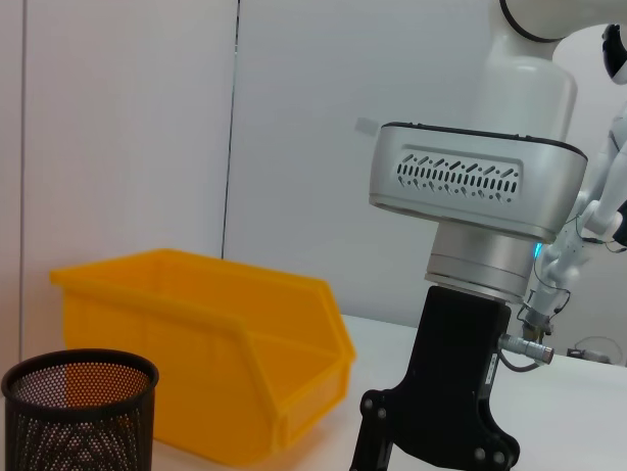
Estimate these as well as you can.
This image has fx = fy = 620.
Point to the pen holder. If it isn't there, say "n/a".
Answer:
(78, 416)
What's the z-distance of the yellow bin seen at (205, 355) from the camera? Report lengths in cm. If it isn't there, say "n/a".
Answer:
44.5 cm.
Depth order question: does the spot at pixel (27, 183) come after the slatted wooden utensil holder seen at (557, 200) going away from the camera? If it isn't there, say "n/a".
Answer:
n/a
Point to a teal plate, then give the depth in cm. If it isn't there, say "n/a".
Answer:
n/a
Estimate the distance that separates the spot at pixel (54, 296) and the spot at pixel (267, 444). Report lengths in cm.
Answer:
27.0 cm.
